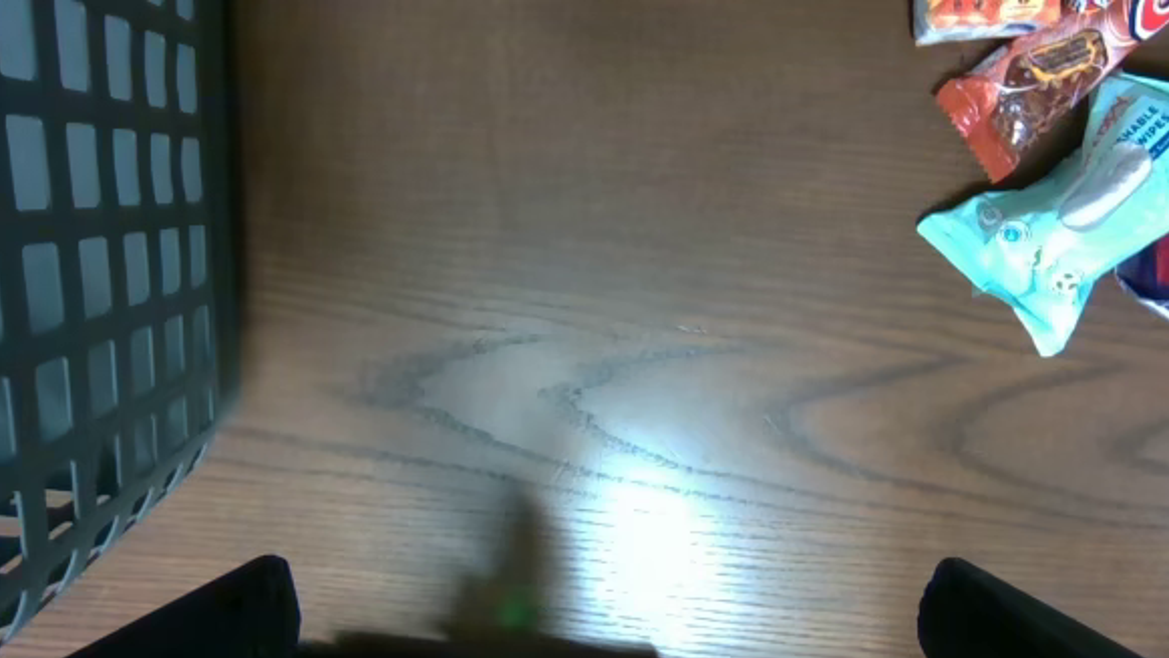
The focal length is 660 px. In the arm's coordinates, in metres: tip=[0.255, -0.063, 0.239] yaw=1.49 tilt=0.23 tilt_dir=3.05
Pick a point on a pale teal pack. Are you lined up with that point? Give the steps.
Pale teal pack: at (1037, 240)
Where the gripper would land: (603, 319)
Gap right in the image ~ 0.193 m
Gap up in the image ~ 0.046 m
Image right, in the arm's axes = (cos(yaw), sin(yaw)) = (cos(1.49), sin(1.49)) = (0.081, 0.997)
Image up, in the arm's axes = (-sin(yaw), cos(yaw)) = (-0.997, 0.081)
Move = gap right * image right + gap up * image up = 0.193 * (0.081, 0.997) + 0.046 * (-0.997, 0.081) = (-0.030, 0.196) m
Target = tip + move = (0.255, -0.063) + (-0.030, 0.196) = (0.225, 0.133) m
Length of the move = sqrt((-0.030)**2 + 0.196**2) = 0.198 m
Lined up (within 0.02 m)? 0.198 >= 0.02, so no
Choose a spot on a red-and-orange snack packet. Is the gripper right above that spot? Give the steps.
Red-and-orange snack packet: at (1029, 83)
Where the gripper would land: (603, 319)
Gap right in the image ~ 0.189 m
Gap up in the image ~ 0.115 m
Image right, in the arm's axes = (cos(yaw), sin(yaw)) = (cos(1.49), sin(1.49)) = (0.081, 0.997)
Image up, in the arm's axes = (-sin(yaw), cos(yaw)) = (-0.997, 0.081)
Move = gap right * image right + gap up * image up = 0.189 * (0.081, 0.997) + 0.115 * (-0.997, 0.081) = (-0.099, 0.198) m
Target = tip + move = (0.255, -0.063) + (-0.099, 0.198) = (0.156, 0.135) m
Length of the move = sqrt((-0.099)**2 + 0.198**2) = 0.221 m
Lined up (within 0.02 m)? 0.221 >= 0.02, so no
